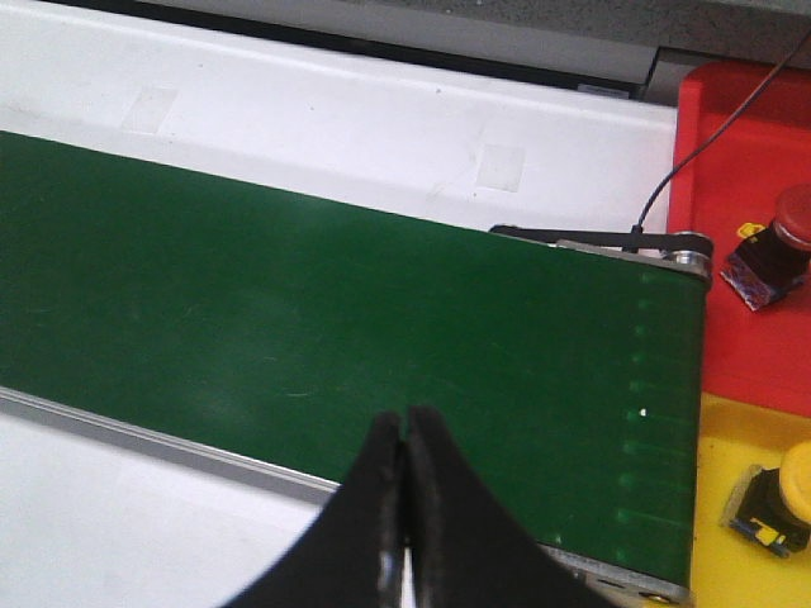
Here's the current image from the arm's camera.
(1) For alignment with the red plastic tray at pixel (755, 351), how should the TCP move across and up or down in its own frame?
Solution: 20.3 centimetres to the right / 9.3 centimetres down
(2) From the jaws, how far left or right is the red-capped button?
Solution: 20.0 centimetres to the right
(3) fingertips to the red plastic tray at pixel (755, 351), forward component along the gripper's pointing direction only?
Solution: 23.6 centimetres
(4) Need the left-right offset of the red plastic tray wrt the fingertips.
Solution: 20.3 centimetres to the right
